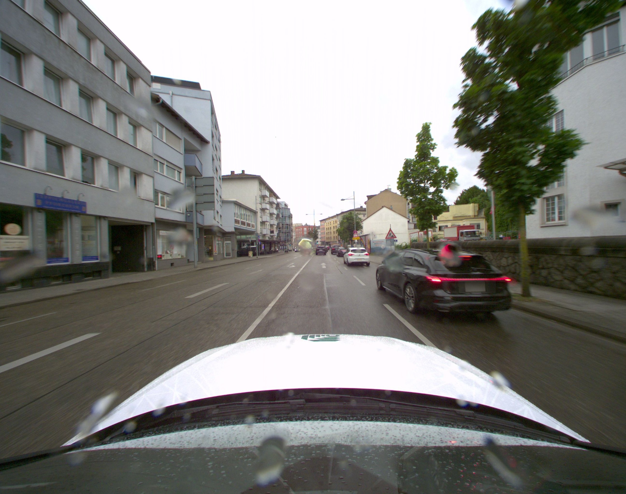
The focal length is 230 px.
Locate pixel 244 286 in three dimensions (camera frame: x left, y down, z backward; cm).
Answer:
(283, 157, -912)

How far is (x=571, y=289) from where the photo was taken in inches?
265

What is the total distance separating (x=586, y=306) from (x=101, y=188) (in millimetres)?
20803

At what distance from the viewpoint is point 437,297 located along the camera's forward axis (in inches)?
173

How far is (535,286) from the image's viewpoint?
7.52 metres

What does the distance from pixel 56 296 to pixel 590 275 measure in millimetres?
17667

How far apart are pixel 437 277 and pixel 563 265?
18.1 feet

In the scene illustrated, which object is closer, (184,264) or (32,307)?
(32,307)

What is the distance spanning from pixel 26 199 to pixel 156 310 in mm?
9962

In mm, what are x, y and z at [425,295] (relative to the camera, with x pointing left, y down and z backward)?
(-2183, 991, -4733)

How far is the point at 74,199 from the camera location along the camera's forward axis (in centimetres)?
1198

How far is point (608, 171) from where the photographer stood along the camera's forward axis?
13713mm

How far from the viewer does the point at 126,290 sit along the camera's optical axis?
10.0 m

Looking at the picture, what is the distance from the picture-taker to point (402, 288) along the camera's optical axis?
5.92m

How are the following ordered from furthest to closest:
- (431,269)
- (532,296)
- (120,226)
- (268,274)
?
(120,226) > (268,274) > (532,296) > (431,269)

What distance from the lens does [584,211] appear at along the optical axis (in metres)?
14.5

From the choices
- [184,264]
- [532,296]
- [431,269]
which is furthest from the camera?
[184,264]

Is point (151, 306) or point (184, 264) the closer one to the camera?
point (151, 306)

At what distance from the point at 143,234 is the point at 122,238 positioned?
1624mm

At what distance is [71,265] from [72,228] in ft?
6.17

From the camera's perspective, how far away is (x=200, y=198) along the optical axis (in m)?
20.2

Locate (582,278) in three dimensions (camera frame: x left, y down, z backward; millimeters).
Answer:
(-7295, 894, -6449)

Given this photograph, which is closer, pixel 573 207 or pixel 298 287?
pixel 298 287
